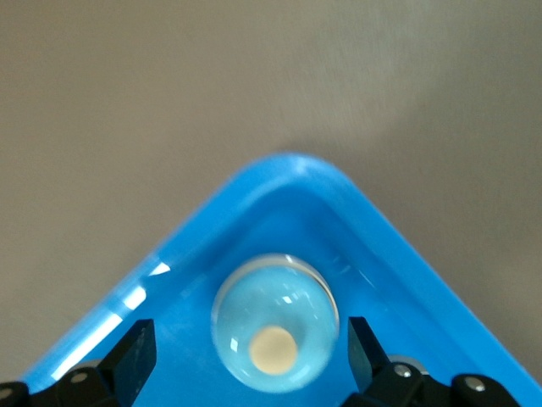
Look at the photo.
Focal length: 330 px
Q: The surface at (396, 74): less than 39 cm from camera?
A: yes
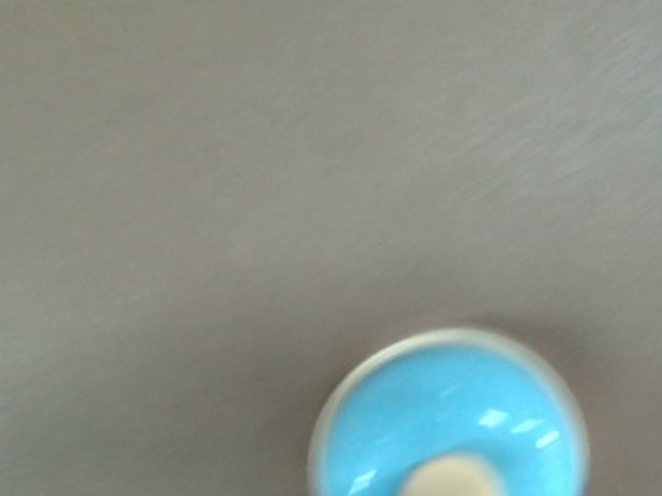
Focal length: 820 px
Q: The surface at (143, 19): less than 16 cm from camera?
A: no
